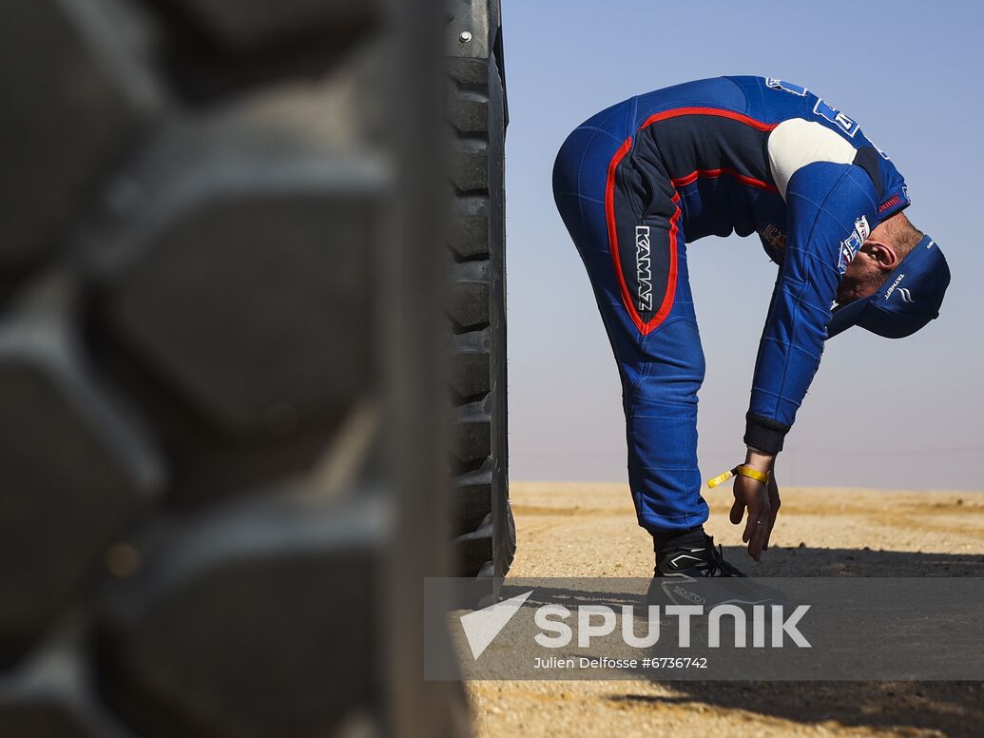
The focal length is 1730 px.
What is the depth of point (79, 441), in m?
1.55
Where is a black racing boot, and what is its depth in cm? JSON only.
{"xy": [702, 576], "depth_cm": 349.2}
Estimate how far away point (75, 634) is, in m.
1.57
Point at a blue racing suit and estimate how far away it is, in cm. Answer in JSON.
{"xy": [700, 197], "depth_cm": 362.7}
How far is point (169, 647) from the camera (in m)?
1.55
